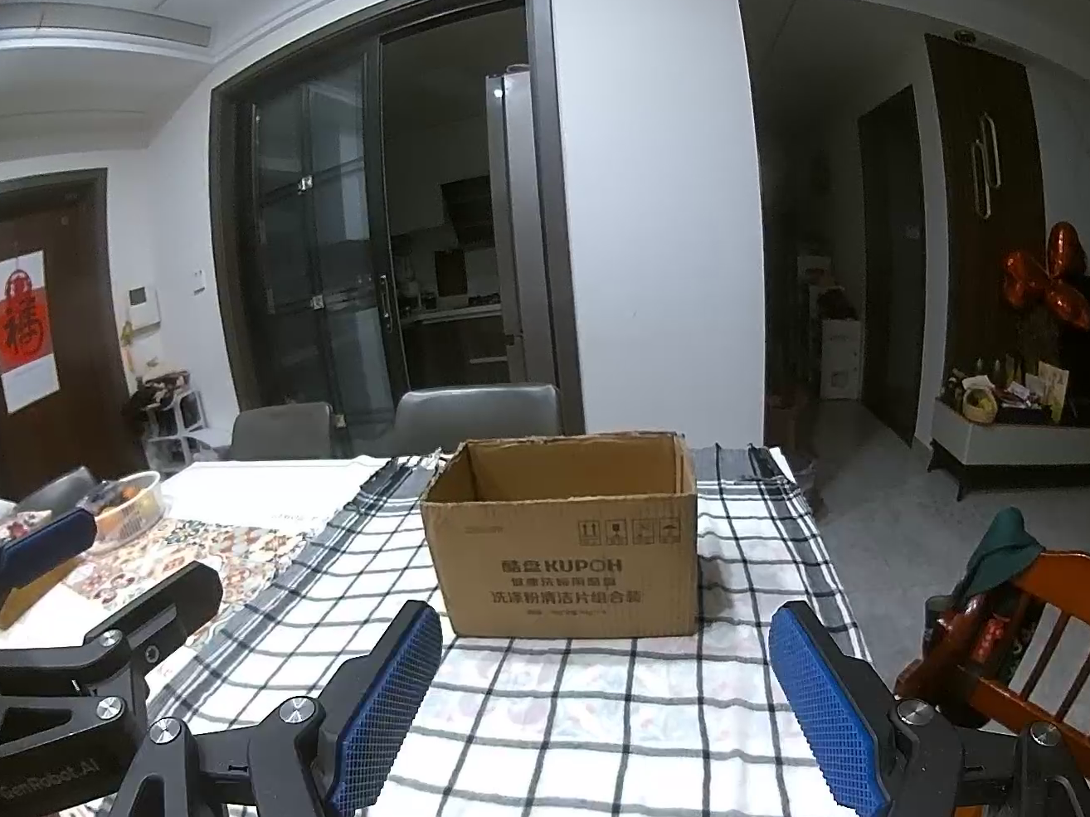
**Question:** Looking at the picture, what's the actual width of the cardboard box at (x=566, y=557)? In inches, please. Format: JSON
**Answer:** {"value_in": 9.1}

